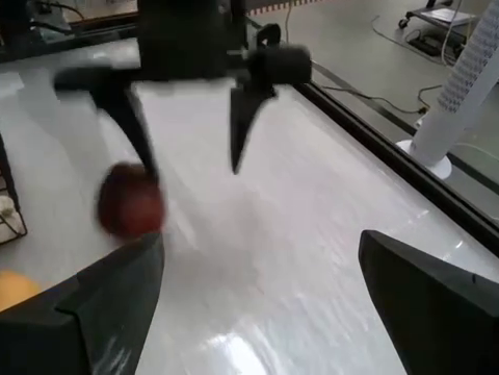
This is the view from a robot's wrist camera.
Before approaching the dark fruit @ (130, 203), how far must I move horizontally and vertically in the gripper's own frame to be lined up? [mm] 101 mm to the left, 62 mm down
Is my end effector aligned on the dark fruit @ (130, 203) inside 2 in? No
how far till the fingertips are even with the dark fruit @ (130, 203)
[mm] 184 mm
